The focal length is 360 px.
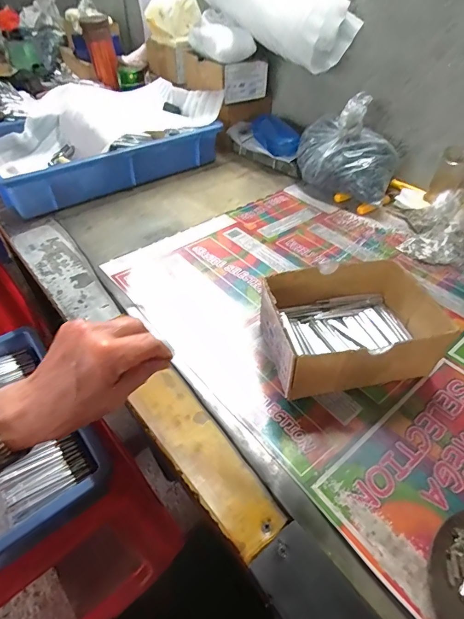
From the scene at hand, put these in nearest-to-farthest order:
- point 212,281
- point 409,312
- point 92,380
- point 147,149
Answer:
point 92,380 → point 409,312 → point 212,281 → point 147,149

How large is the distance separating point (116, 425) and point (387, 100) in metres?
0.96

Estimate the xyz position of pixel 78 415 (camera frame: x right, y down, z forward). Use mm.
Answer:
(-108, 75, 255)

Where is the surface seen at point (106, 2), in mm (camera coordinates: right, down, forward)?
(-349, -853, 1004)

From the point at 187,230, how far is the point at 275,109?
443 mm

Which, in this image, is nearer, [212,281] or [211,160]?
[212,281]

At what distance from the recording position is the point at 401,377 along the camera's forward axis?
14.68 inches

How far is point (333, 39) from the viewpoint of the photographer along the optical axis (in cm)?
61.4

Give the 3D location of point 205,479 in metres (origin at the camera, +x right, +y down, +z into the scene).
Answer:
(-0.022, 0.143, 0.305)

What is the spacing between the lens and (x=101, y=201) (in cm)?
65.4

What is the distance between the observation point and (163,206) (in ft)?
2.08

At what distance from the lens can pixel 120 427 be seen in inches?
37.71

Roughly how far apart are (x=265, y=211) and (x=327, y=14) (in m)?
0.31

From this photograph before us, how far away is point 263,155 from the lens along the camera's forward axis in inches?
30.00

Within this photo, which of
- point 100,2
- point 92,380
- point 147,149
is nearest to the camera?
point 92,380

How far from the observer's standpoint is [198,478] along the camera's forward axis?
0.30m

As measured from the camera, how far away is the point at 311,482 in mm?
303

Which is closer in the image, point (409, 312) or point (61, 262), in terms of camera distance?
point (409, 312)

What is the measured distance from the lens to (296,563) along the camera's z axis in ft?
0.85

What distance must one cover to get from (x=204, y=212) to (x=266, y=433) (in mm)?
409

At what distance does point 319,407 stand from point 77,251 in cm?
41.7

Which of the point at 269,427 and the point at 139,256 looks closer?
the point at 269,427

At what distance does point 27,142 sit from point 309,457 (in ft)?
2.68
